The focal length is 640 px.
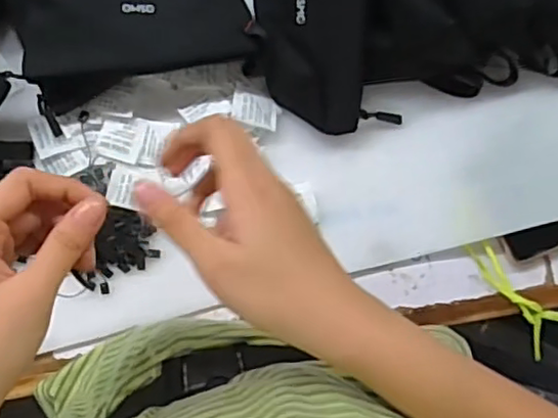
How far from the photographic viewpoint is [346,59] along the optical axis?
0.521m

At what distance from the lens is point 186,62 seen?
1.766ft

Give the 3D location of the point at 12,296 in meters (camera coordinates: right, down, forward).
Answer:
(-0.121, 0.040, 0.283)

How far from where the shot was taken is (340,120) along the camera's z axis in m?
0.538

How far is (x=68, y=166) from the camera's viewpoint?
53.9 cm

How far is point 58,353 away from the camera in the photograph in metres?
0.531

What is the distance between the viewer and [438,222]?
55.9 centimetres

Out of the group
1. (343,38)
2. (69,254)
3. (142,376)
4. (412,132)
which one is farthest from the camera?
(412,132)

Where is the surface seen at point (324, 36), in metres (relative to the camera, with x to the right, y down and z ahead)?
(0.036, -0.142, 0.521)

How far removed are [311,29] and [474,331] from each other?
402mm

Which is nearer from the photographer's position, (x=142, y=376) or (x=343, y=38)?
(x=142, y=376)

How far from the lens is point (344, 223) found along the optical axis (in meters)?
0.559

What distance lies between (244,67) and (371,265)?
0.205m

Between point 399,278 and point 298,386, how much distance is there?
0.817ft

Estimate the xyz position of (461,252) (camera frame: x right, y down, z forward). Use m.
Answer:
(0.158, 0.038, 0.572)

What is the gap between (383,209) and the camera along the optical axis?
0.564 metres

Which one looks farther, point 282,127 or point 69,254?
point 282,127

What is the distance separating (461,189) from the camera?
22.08 inches

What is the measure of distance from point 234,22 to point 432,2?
15.9 cm

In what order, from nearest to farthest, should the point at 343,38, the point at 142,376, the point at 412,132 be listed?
the point at 142,376
the point at 343,38
the point at 412,132

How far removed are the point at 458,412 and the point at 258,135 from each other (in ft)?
0.969

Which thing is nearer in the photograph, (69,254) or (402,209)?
(69,254)

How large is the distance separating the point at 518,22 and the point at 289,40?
17.9 centimetres
